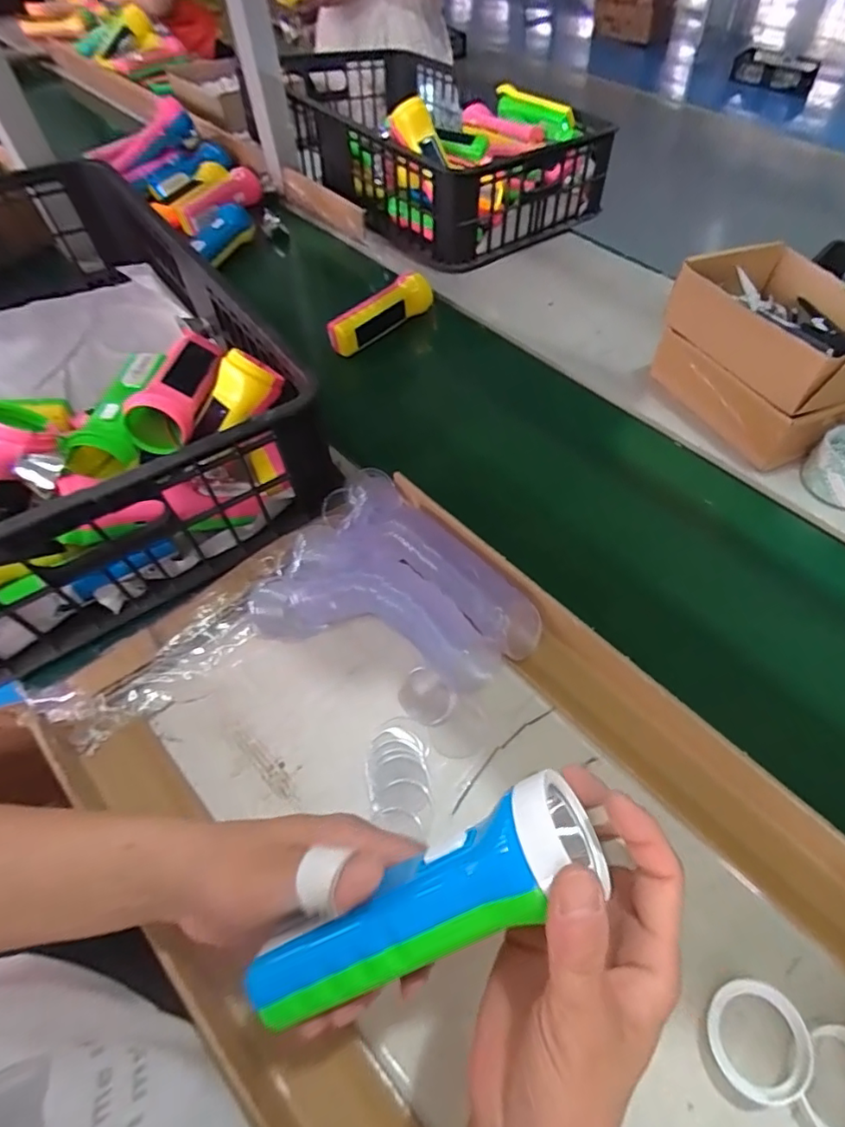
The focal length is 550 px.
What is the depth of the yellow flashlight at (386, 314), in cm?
71.9
